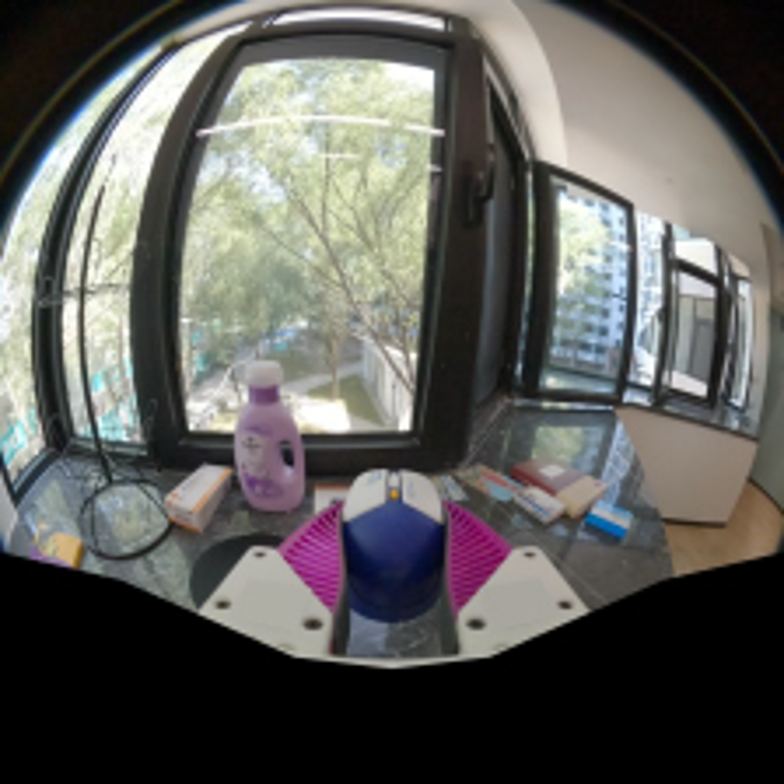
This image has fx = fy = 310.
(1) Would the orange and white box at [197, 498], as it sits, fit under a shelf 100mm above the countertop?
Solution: Yes.
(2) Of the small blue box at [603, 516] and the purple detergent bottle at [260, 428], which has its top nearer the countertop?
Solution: The small blue box.
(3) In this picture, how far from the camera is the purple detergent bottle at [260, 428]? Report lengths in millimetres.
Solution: 462mm.
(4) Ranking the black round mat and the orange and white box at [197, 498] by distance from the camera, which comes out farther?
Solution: The orange and white box.
